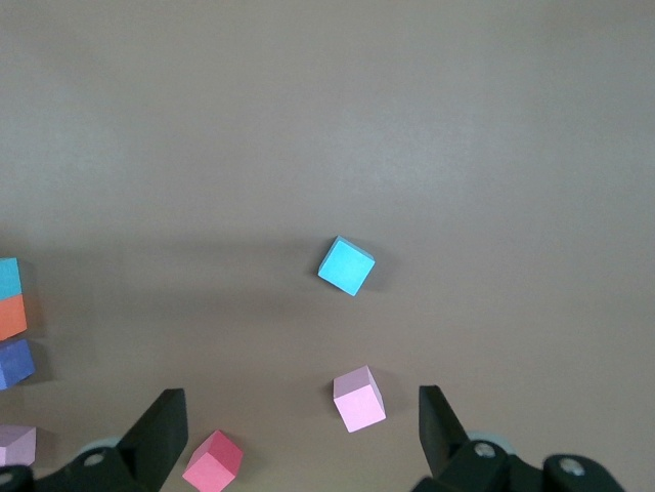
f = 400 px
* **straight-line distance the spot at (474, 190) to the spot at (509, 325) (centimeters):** 22.2
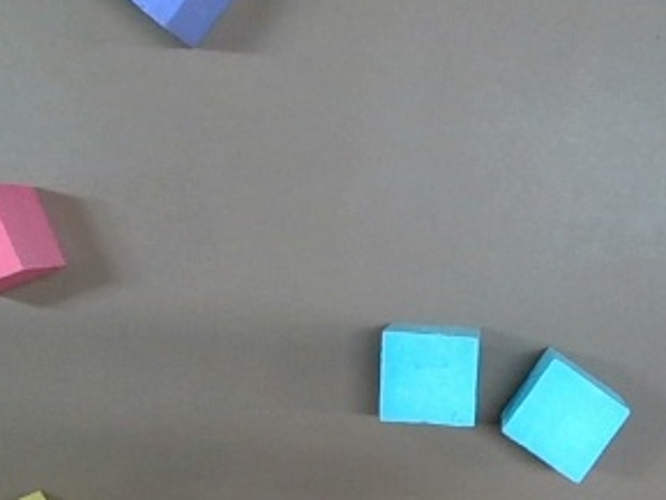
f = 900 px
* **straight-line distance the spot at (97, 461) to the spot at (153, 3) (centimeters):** 31.7
